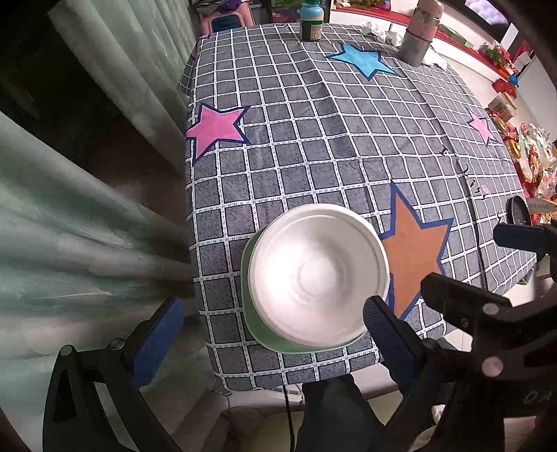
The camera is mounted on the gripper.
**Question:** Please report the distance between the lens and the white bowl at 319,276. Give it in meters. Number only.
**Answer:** 0.220

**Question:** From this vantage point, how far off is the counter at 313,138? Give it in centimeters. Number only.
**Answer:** 27.6

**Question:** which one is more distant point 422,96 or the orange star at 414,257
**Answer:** point 422,96

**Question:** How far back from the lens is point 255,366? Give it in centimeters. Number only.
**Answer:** 23.5

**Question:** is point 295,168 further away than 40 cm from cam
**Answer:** No

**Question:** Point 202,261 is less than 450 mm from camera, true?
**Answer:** Yes

